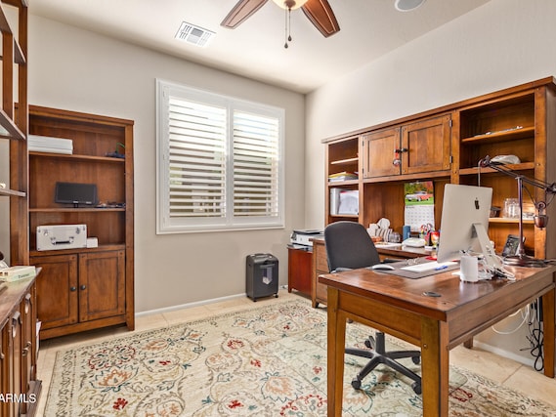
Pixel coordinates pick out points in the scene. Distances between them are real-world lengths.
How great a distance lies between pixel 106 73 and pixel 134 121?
586 mm

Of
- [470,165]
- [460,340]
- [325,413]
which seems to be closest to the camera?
[460,340]

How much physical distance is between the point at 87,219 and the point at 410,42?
3.78 metres

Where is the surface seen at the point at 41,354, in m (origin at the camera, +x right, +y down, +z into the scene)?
(-1.91, 1.18, 2.48)

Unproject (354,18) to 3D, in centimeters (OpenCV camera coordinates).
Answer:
(69, -173, 277)

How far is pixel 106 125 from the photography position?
117 inches

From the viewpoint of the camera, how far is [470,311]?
1.31 m

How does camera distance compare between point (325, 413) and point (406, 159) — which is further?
point (406, 159)

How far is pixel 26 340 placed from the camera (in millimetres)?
1715

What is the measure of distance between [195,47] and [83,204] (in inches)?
77.8

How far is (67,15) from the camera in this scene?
9.11 feet

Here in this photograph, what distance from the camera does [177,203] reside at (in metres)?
3.55

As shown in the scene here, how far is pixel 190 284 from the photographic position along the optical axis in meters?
3.63

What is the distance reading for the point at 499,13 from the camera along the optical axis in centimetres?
253

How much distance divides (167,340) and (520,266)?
2.78 metres

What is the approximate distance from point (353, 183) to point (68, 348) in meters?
3.15

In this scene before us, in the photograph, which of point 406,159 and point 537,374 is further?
point 406,159

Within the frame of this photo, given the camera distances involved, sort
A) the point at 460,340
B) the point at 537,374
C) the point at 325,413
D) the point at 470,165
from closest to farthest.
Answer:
the point at 460,340, the point at 325,413, the point at 537,374, the point at 470,165

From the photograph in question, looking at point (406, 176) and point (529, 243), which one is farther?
point (406, 176)

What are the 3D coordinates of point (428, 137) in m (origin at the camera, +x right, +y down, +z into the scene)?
(1.36, -0.64, 2.75)

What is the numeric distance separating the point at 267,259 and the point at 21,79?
9.37 ft

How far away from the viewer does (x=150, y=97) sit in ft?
11.1

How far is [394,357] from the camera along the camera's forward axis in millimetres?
2115
